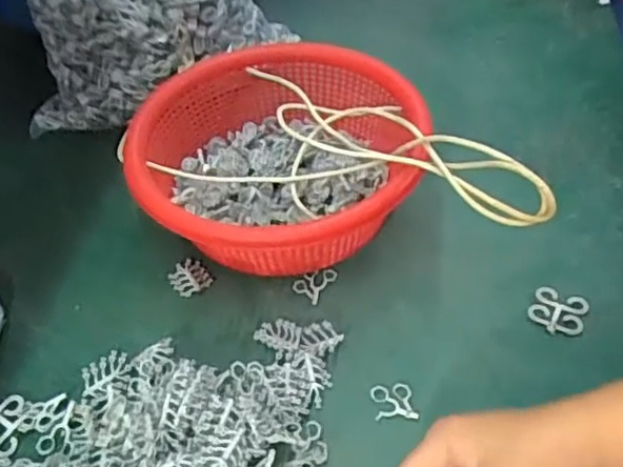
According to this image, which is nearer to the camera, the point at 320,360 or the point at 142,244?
the point at 320,360

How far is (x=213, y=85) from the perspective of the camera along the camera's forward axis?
58.1 centimetres

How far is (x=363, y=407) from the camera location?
438 mm

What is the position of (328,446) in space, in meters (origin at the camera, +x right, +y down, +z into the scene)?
(0.011, 0.136, 0.422)

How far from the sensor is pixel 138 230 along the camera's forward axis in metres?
0.557

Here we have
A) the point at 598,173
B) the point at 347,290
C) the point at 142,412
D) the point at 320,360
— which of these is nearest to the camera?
the point at 142,412

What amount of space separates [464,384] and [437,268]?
0.100m

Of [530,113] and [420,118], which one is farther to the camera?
[530,113]

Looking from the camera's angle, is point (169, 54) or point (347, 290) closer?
point (347, 290)

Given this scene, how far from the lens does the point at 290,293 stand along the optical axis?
0.507 m

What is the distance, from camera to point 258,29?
26.95 inches

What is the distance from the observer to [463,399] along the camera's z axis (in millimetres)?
436

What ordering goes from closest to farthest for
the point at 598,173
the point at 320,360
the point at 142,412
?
1. the point at 142,412
2. the point at 320,360
3. the point at 598,173

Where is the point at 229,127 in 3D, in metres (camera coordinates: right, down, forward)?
(-0.074, -0.097, 0.605)

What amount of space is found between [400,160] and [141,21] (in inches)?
11.37

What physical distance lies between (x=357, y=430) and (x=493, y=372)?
0.327 ft

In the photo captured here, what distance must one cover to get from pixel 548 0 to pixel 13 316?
2.025ft

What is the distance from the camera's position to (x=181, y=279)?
1.695 ft

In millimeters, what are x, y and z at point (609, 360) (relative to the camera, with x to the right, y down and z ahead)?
(200, 85, 446)

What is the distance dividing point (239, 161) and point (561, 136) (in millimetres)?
289

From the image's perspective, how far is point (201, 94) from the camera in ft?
1.894

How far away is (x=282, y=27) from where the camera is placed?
2.420 feet

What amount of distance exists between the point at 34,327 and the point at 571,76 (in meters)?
0.528
